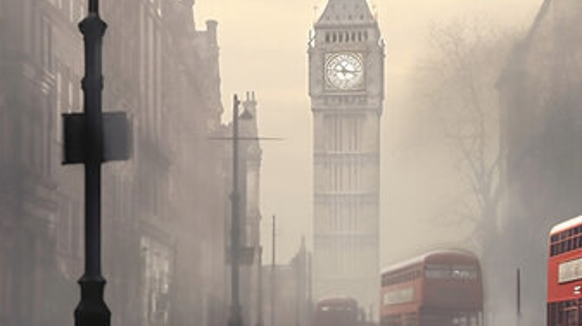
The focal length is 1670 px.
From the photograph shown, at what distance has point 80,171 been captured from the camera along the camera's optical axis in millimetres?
59357

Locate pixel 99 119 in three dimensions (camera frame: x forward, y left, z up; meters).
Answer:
(21.35, 2.43, 0.55)

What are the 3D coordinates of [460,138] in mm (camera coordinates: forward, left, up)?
(72180, -7329, 1046)

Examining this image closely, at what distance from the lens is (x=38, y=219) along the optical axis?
47.0m

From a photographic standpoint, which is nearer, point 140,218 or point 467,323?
point 467,323

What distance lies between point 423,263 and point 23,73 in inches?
550

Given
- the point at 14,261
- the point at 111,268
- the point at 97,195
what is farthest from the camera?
the point at 111,268

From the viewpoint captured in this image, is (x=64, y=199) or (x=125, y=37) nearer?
(x=64, y=199)

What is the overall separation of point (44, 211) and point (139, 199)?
2960cm

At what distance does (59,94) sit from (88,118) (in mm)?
33250

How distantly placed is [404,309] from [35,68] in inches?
633

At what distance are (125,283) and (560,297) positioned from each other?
110 ft

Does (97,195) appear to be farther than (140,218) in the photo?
No

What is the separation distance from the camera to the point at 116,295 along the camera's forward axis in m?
67.3

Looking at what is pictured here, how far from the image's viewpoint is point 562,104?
77.7 meters

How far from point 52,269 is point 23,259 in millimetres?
3795

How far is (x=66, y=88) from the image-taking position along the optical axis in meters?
55.6

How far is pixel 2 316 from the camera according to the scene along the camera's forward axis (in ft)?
141

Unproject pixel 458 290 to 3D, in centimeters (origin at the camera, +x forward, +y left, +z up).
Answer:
(5117, -514, -392)

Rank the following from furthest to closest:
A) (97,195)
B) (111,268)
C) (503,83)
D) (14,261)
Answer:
1. (503,83)
2. (111,268)
3. (14,261)
4. (97,195)

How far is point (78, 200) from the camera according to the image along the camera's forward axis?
60.0 metres

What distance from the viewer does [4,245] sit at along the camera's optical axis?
4280 cm

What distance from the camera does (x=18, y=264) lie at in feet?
149
